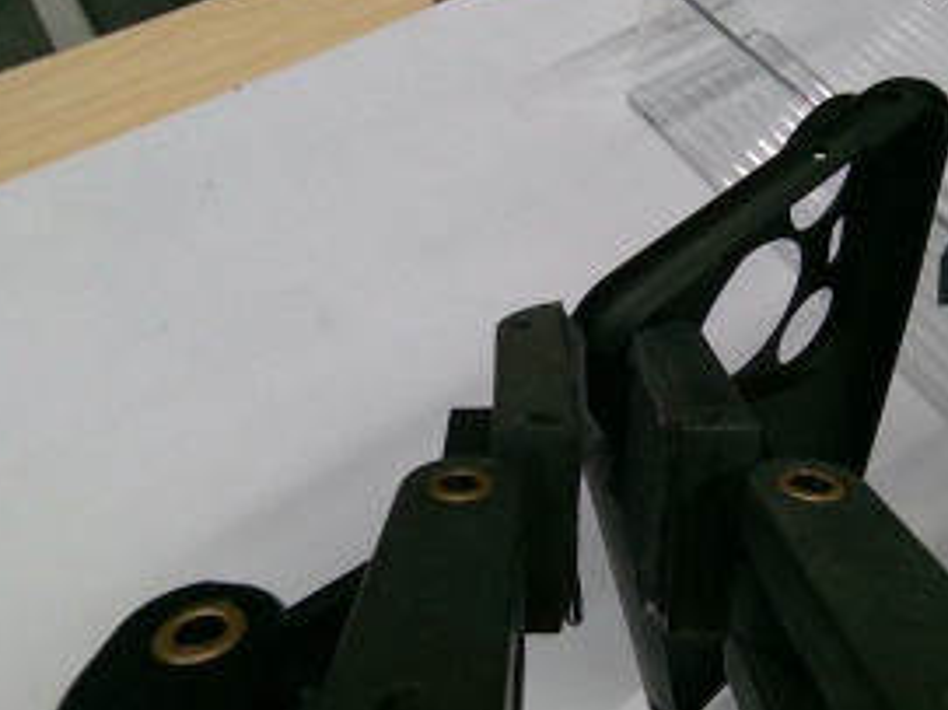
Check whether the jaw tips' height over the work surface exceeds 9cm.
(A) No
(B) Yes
B
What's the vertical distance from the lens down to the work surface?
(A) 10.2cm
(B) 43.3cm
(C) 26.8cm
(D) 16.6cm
C
